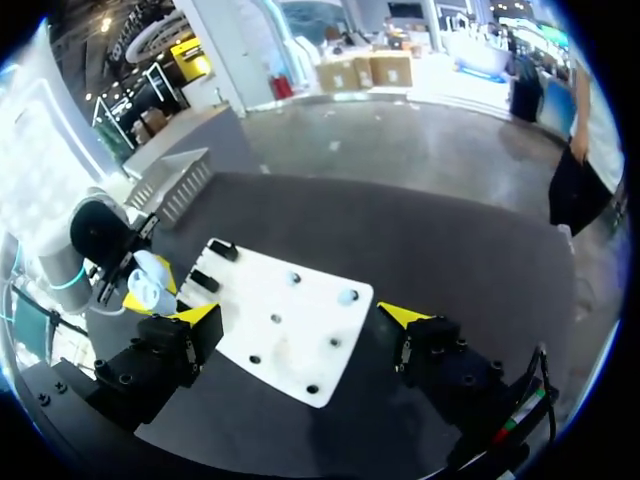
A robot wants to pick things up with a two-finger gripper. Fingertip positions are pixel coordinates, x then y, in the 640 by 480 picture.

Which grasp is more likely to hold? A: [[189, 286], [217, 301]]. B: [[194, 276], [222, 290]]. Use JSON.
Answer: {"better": "B", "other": "slips"}

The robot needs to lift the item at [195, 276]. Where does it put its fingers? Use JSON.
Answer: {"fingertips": [[201, 293], [213, 272]]}

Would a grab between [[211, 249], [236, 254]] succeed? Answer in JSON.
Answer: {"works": false, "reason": "finger_hits_object"}

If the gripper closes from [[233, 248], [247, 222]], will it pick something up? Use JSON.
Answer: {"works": false, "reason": "finger_hits_object"}

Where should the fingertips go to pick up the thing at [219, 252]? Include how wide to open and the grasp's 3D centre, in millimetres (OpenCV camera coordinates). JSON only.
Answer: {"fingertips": [[214, 267], [232, 237]], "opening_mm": 60, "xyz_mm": [-142, 32, 338]}

